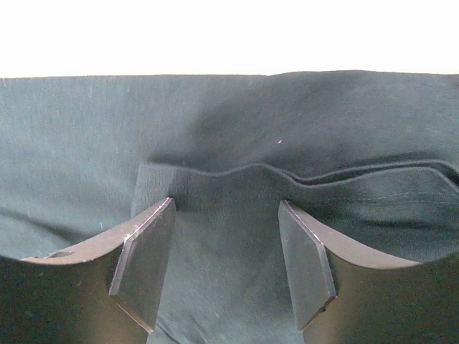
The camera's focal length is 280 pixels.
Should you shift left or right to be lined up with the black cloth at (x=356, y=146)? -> right
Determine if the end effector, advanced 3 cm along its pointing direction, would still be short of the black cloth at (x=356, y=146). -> no
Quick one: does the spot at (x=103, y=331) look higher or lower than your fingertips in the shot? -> lower
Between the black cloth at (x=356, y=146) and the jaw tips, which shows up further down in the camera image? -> the jaw tips
